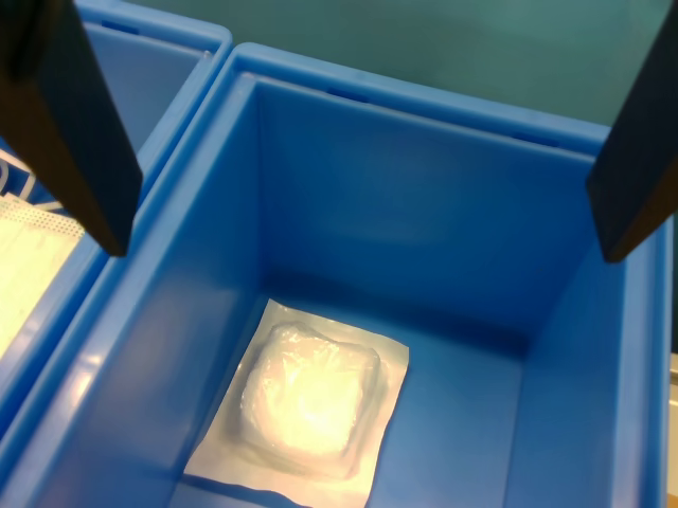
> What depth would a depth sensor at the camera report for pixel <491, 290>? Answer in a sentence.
I'd estimate 11.9 inches.
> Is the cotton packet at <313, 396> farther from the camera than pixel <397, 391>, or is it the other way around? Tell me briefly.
Looks like pixel <397, 391>.
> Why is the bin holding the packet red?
That bin is actually blue, not red.
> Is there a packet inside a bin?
Yes, there is.
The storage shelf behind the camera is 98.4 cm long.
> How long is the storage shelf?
98.4 cm.
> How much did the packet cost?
I can't tell from the photo.
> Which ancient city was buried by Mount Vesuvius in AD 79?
Pompeii was buried by the eruption of Mount Vesuvius in AD 79.
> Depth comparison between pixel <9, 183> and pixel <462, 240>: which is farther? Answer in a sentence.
That would be pixel <9, 183>.
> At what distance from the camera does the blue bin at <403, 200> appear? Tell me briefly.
Depth: 10.6 inches.
